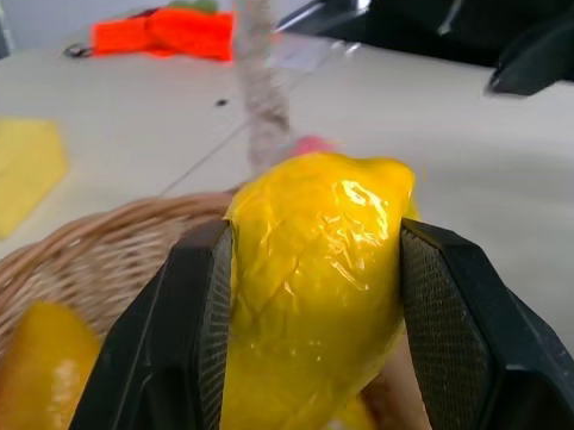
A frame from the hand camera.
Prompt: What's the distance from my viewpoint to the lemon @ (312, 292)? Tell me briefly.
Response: Seen from the camera, the lemon @ (312, 292) lies at a depth of 9.3 cm.

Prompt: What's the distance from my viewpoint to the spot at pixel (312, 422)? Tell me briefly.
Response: Seen from the camera, the spot at pixel (312, 422) lies at a depth of 10.1 cm.

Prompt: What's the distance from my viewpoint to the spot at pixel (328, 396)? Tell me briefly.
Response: Seen from the camera, the spot at pixel (328, 396) lies at a depth of 10.0 cm.

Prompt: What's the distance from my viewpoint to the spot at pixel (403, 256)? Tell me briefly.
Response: Seen from the camera, the spot at pixel (403, 256) lies at a depth of 9.9 cm.

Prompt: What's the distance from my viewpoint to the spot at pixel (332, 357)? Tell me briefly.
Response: Seen from the camera, the spot at pixel (332, 357) lies at a depth of 9.8 cm.

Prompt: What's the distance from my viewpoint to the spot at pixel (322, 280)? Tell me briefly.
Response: Seen from the camera, the spot at pixel (322, 280) lies at a depth of 9.3 cm.

